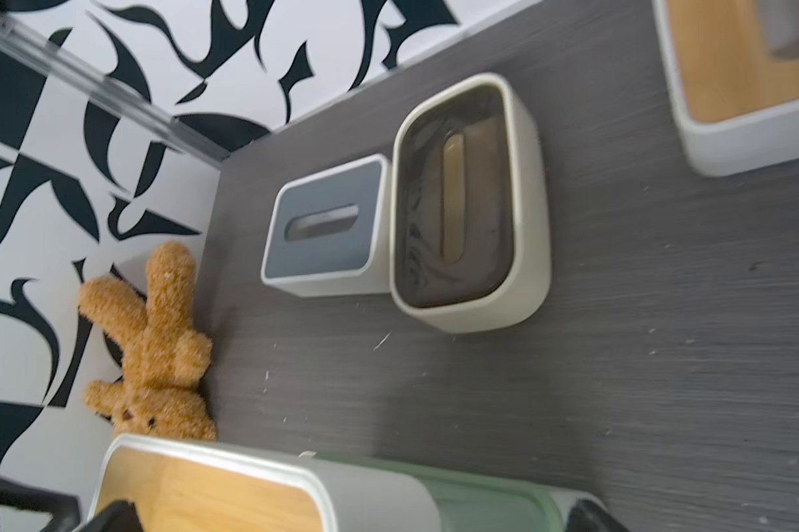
Along the gripper's pointing direction, the dark lid at (453, 188) lies ahead of the fingertips by 29.9 centimeters.
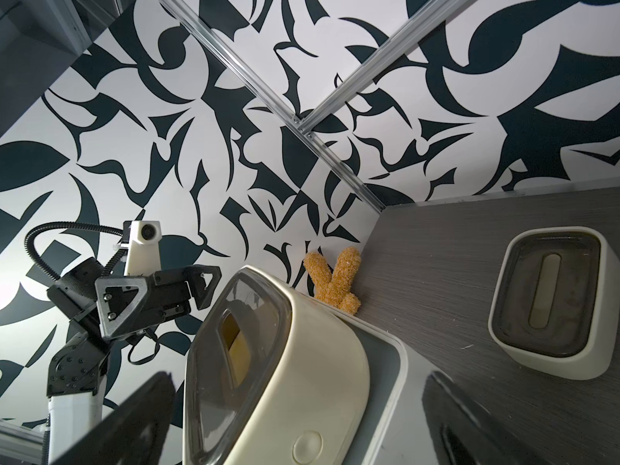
Along the gripper's pointing direction, the dark lid at (541, 318) lies ahead of the fingertips by 22.1 centimeters.
